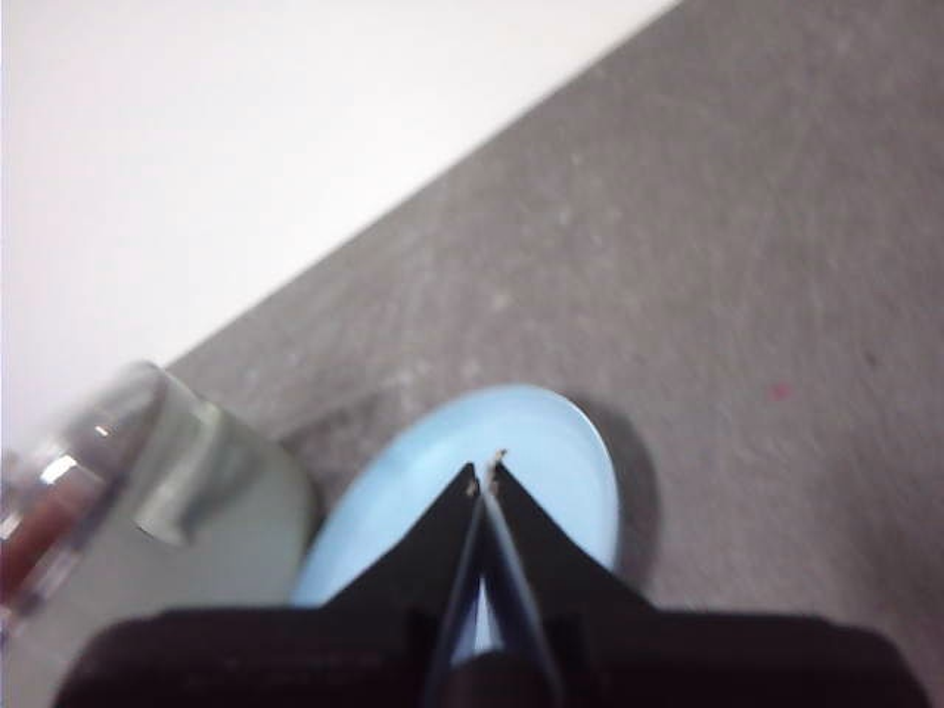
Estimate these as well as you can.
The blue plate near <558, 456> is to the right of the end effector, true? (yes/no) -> yes
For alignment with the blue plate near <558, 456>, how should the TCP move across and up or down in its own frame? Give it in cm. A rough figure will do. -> right: 4 centimetres, then down: 10 centimetres
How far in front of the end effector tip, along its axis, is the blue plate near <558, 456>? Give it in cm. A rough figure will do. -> approximately 18 centimetres
